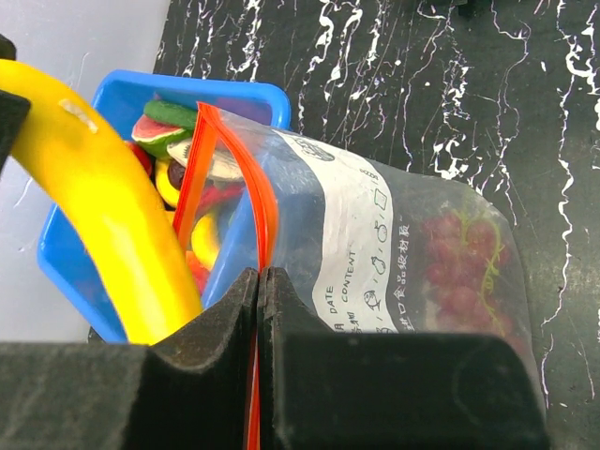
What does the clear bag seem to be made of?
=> Clear plastic
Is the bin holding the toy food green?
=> No, the bin holding the toy food is blue.
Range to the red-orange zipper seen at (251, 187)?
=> 0.158m.
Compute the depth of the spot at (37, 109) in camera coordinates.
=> 0.138m.
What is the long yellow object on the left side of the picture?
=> A banana, likely a toy
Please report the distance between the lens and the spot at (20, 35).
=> 0.605m.
